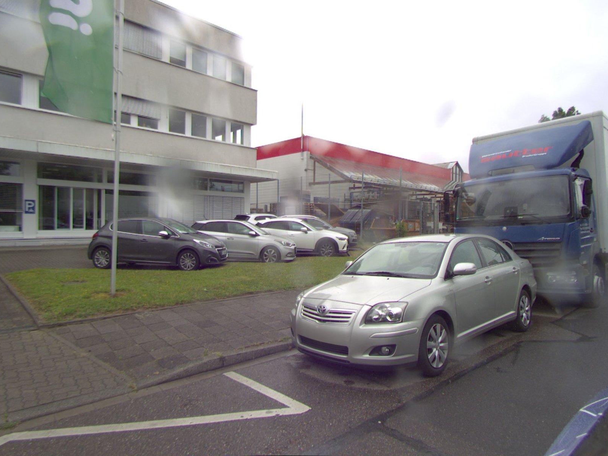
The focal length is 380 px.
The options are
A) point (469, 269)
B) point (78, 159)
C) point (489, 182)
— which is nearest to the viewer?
point (469, 269)

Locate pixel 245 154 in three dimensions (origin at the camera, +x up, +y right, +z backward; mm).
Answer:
(4460, -3702, -23623)

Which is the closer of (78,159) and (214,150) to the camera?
(78,159)

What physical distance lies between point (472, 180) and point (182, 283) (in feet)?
21.4

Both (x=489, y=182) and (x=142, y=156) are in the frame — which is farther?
(x=142, y=156)

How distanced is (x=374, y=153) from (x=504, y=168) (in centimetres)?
3429

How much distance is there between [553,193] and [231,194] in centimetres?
1786

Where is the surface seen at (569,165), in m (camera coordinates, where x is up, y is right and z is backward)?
(1.14, 5.00, -7.34)

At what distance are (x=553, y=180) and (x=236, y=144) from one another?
59.3ft

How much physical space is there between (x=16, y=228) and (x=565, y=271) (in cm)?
2136

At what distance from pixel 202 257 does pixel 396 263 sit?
5845 millimetres

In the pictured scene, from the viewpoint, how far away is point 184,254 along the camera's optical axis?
33.5 ft

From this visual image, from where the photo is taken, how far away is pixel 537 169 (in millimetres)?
7309

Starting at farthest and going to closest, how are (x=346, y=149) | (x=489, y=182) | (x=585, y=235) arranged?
(x=346, y=149) > (x=489, y=182) > (x=585, y=235)

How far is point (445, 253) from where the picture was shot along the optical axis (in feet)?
15.6

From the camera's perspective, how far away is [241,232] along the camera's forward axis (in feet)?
41.1

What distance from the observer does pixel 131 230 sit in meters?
10.4

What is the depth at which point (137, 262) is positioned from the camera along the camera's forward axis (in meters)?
10.3

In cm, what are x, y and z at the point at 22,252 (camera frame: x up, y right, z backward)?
(-88, -1068, -1391)

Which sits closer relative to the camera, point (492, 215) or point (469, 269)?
point (469, 269)

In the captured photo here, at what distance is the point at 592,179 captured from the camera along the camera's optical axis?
7711 millimetres

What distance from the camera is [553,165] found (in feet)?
23.7

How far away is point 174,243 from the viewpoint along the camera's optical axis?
10.2 metres
